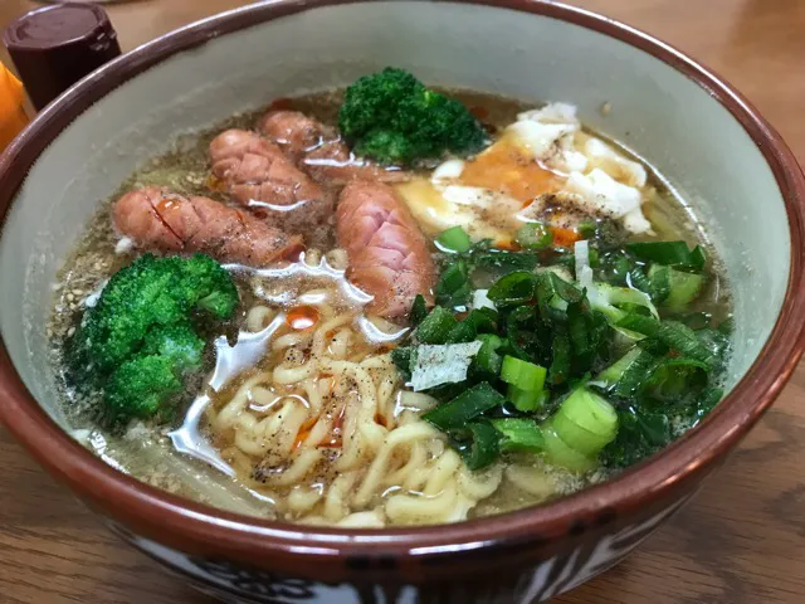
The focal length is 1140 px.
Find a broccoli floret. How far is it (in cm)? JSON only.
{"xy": [149, 331], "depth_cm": 28.3}
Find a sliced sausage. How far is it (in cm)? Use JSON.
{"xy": [200, 227], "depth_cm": 32.2}
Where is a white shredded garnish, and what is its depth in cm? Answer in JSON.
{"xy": [442, 364], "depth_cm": 27.5}
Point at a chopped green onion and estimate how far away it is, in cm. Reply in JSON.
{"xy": [464, 407], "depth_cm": 26.8}
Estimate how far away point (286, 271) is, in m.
0.32
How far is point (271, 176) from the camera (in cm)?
34.0
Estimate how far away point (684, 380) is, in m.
0.27
